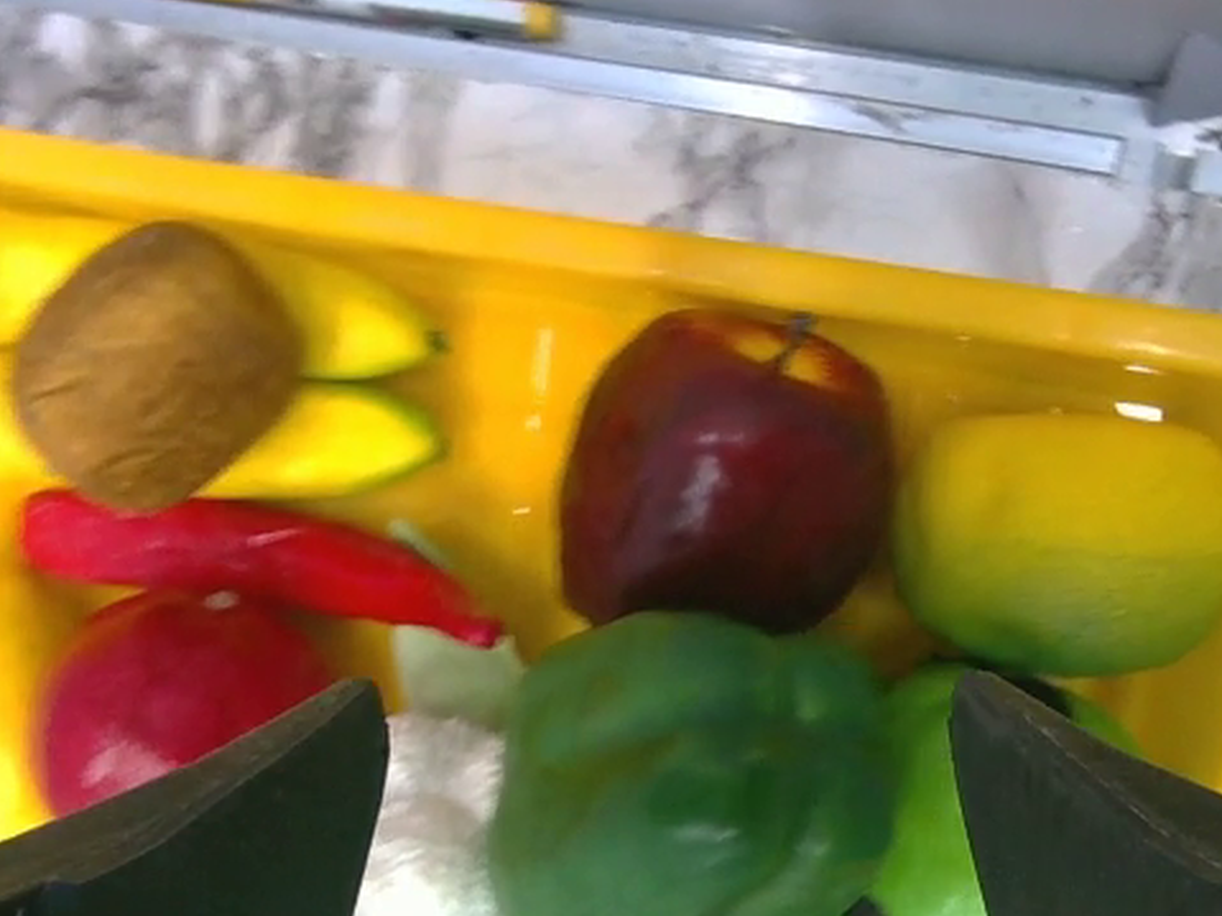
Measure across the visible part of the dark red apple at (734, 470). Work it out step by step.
Physical span ≈ 7.1 cm
Edge pixels: (569, 461), (895, 480)
Apparent span = √((895 − 569)² + (480 − 461)²) = 327 px
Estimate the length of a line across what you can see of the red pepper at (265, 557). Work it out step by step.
Physical span ≈ 2.3 cm
Edge pixels: (259, 595), (273, 510)
Apparent span = √((273 − 259)² + (595 − 510)²) = 86 px
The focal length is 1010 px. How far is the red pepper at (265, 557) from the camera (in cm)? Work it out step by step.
Distance from the camera = focal length × physical span / apparent span = 1010 × 2.3 / 86 = 27.0 cm
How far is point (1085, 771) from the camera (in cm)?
10.2
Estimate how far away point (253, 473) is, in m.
0.254
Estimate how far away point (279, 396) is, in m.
0.238
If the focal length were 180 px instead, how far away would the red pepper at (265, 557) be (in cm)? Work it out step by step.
Distance from the camera = focal length × physical span / apparent span = 180 × 2.3 / 86 = 4.8 cm
